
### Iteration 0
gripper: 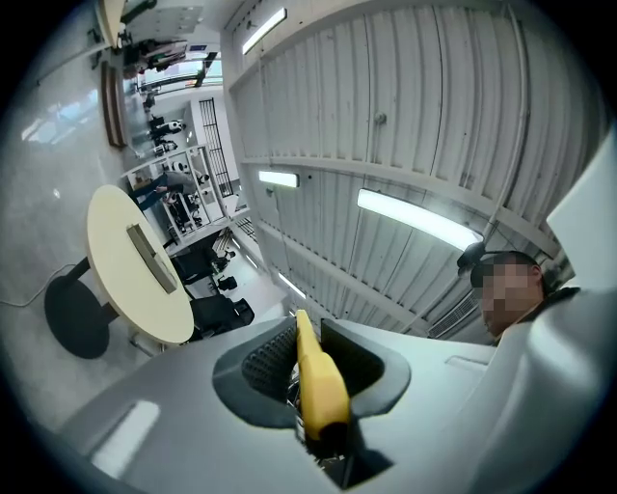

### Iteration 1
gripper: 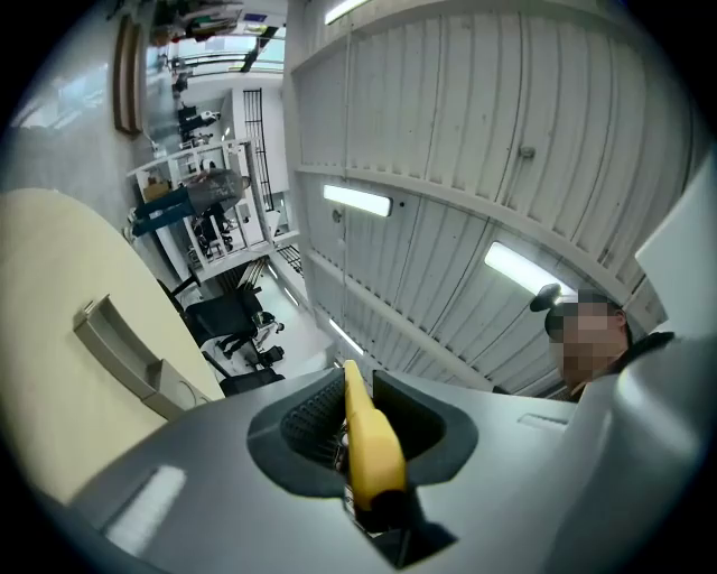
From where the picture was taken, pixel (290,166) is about 9.4 feet away.
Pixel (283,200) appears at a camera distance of 27.1 feet.
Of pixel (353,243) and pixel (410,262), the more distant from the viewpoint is pixel (353,243).
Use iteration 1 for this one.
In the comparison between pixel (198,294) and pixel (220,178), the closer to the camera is pixel (220,178).
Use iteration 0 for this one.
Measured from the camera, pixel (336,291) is 11.1 feet away.
